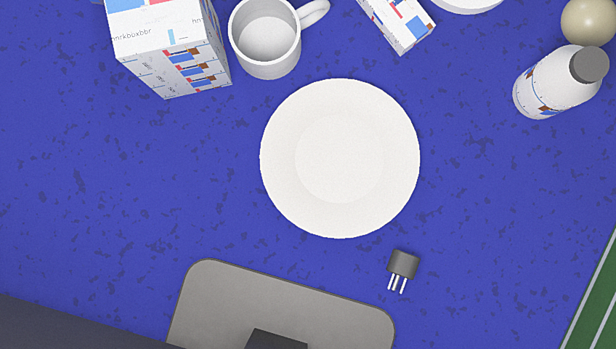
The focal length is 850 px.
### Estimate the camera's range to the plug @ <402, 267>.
83.5 cm

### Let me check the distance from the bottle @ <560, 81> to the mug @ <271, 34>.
29.6 cm

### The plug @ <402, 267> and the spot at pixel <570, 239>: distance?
17.9 cm

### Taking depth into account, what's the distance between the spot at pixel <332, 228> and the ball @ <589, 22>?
32.0 cm

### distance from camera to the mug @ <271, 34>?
87.4 cm

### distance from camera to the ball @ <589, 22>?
82.4 cm

